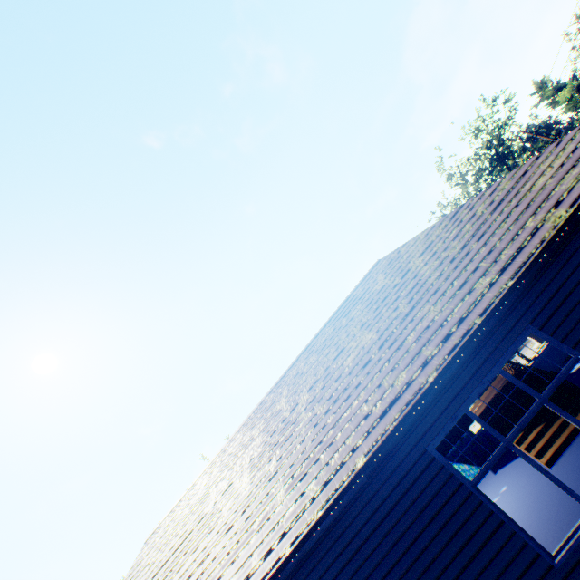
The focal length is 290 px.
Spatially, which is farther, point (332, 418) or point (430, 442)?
point (332, 418)

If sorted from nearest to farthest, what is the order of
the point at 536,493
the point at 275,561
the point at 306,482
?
the point at 275,561 < the point at 306,482 < the point at 536,493

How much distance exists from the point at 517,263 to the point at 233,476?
9.76 meters

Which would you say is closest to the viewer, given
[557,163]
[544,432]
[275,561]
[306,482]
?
[275,561]

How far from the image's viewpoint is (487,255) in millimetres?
6449

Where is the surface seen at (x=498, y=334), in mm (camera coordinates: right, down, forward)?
(3841, 825, 5332)

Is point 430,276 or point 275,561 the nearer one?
point 275,561

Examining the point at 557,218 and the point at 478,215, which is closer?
the point at 557,218

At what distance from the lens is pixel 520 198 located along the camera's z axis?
6.86m

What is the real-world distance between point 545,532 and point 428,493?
403cm

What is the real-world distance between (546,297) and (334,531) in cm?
574

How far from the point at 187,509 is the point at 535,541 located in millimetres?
10635

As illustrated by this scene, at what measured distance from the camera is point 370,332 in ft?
27.7

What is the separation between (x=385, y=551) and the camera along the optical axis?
16.2 ft

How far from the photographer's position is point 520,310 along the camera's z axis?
5.33m

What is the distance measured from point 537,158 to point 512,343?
544cm

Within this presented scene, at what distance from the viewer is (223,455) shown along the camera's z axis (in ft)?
37.4

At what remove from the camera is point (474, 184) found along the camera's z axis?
40719mm

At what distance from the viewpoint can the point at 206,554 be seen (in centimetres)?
752

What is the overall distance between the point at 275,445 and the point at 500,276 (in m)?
7.14

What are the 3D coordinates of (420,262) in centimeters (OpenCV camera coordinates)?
(398, -85, 888)

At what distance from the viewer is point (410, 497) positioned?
5051 millimetres

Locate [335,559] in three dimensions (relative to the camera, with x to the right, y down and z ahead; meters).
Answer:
(0.82, 4.81, 5.17)
